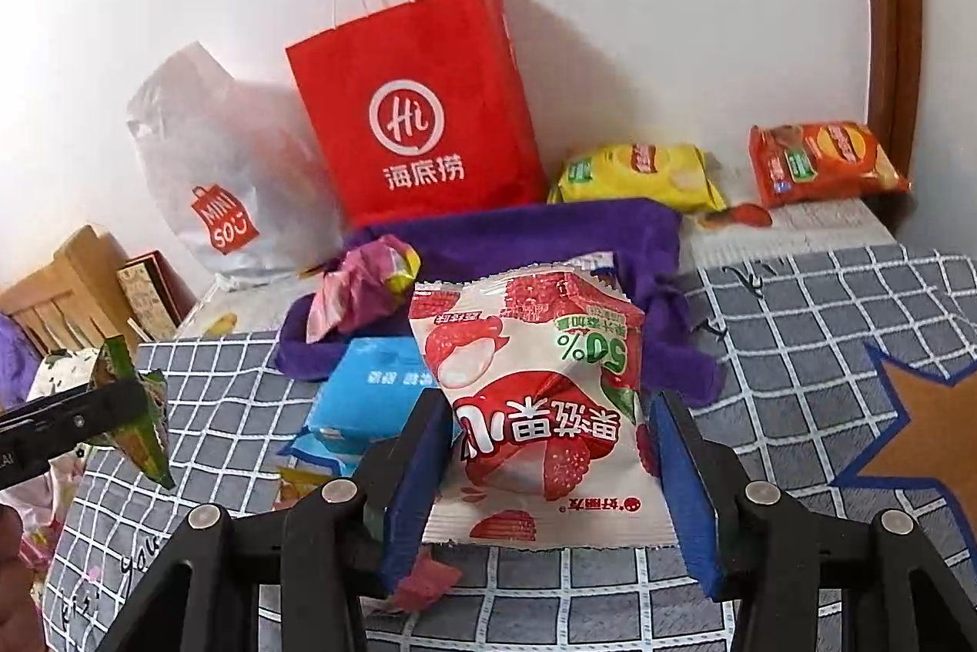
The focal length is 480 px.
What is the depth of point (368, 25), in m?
0.386
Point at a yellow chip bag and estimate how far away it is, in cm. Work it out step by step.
Pixel: (672, 177)
Edge pixels: (559, 178), (708, 178)
Apparent size = 708 − 559 = 149 px
Physical size ≈ 16.3 cm
Depth = focal length × physical size / apparent size = 480 × 16.3 / 149 = 52.5 cm
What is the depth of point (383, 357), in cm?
30.6
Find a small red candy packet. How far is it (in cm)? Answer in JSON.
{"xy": [531, 354], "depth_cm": 10.6}
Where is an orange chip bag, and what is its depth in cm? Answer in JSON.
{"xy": [796, 159], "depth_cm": 47.1}
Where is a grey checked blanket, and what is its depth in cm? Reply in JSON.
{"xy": [573, 650], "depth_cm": 18.3}
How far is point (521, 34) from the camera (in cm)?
49.0
